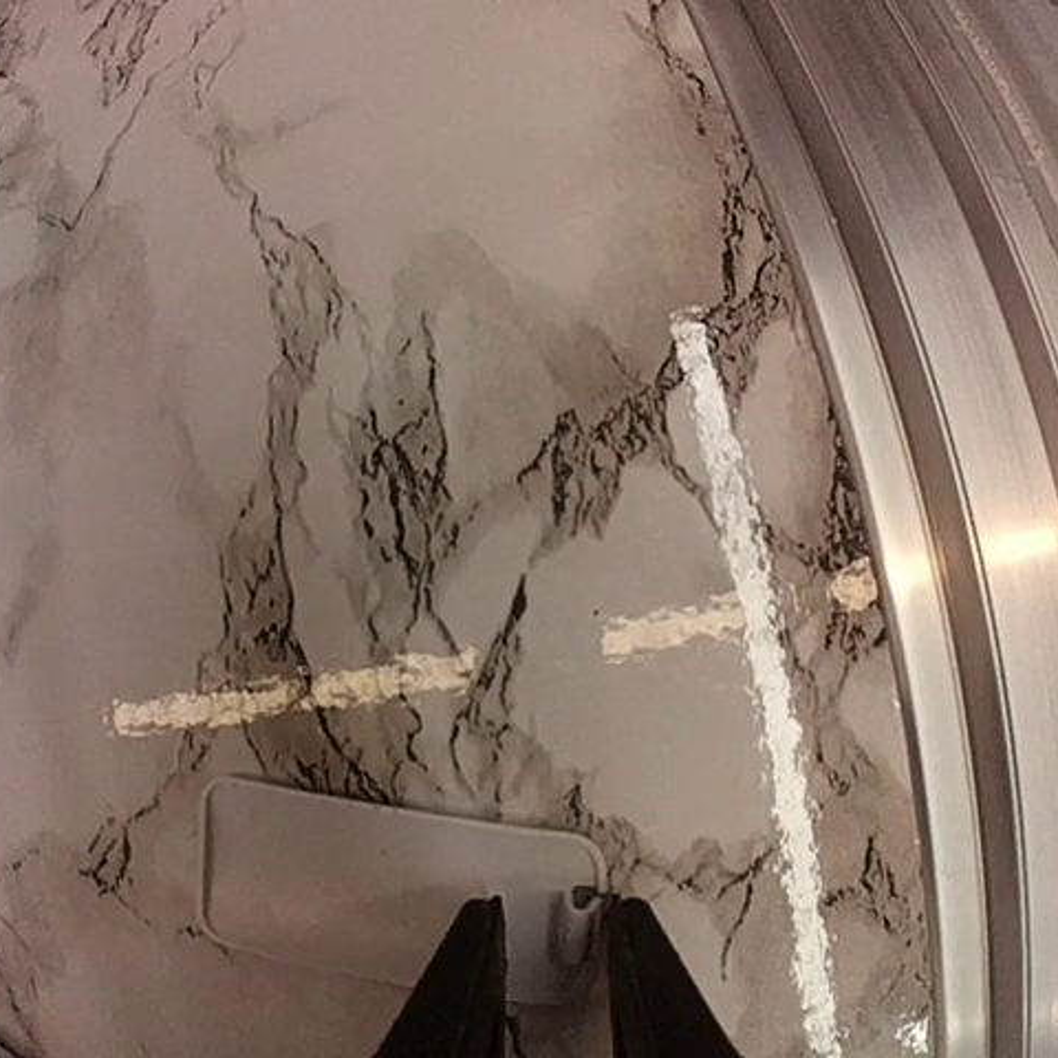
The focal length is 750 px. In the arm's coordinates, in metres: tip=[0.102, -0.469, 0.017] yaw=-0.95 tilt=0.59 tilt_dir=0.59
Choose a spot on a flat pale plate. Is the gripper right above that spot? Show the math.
Flat pale plate: at (360, 871)
Spot straight below the gripper: (556, 918)
Error right in the picture ≈ -0.028 m
Error up in the picture ≈ 0.008 m
Picture right, in the arm's axes = (cos(yaw), sin(yaw)) = (cos(-0.95), sin(-0.95)) = (0.582, -0.813)
Picture up, in the arm's axes = (-sin(yaw), cos(yaw)) = (0.813, 0.582)
Move = error right × picture right + error up × picture up = -0.028 × (0.582, -0.813) + 0.008 × (0.813, 0.582) = (-0.010, 0.027) m
Target = tip + move = (0.102, -0.469) + (-0.010, 0.027) = (0.092, -0.442) m
Distance to move = √((-0.010)² + 0.027²) = 0.029 m
Lined up (within 0.02 m)? 0.029 ≥ 0.02, so no
